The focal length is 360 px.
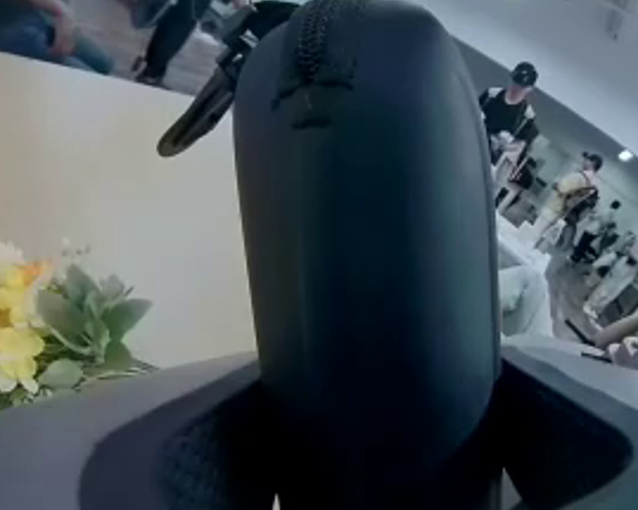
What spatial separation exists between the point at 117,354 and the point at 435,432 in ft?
0.88

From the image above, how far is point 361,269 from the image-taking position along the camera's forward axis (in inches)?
3.01

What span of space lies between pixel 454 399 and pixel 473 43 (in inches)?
194.82

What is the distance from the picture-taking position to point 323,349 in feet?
0.27

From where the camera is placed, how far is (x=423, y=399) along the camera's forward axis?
0.08 meters

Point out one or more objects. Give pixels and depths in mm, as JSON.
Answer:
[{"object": "case", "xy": [361, 285], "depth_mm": 77}]

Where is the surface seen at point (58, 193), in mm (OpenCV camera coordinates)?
(-336, -63, 422)

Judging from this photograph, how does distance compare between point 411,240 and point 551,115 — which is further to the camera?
point 551,115

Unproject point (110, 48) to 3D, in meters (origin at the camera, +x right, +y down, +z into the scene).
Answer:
(-1.841, -1.625, 2.580)

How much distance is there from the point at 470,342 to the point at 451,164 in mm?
41

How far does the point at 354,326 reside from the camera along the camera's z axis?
0.260 ft

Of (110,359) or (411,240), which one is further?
(110,359)

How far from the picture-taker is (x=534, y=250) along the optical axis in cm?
145.7

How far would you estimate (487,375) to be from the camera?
0.08m

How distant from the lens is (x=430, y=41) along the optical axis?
6.9 centimetres

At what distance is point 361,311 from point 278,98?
1.99 inches

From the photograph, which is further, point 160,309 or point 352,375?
point 160,309

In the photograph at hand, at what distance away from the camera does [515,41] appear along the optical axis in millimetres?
3506
